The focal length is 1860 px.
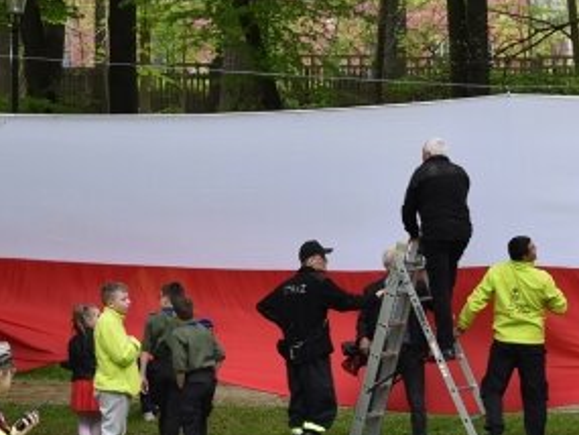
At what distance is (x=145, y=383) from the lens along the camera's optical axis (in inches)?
712

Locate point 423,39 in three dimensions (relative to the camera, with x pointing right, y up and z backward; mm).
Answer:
(2669, 3534, -37194)

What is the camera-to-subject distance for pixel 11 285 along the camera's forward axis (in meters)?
18.0

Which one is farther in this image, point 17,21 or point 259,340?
point 17,21

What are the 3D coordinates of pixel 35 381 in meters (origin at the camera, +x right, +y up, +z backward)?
(-3.30, -2.13, -24.52)

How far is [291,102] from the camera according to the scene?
30.4 metres

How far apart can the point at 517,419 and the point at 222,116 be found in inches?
185

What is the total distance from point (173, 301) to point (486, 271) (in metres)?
2.77

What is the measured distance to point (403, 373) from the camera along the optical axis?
53.9 ft

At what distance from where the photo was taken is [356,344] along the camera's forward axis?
1667cm

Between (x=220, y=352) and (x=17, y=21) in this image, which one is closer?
(x=220, y=352)

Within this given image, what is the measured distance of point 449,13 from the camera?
95.6 feet

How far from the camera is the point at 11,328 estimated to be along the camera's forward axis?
17.8m

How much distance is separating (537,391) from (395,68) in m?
16.7

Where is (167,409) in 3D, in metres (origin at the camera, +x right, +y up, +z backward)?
(-1.07, -1.69, -16.51)

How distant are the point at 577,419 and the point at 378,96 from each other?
12.9 metres

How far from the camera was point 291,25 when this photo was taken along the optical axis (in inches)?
1160

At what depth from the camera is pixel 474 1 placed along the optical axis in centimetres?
2791

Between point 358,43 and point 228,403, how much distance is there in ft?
62.5

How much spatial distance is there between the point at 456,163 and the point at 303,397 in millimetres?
2514
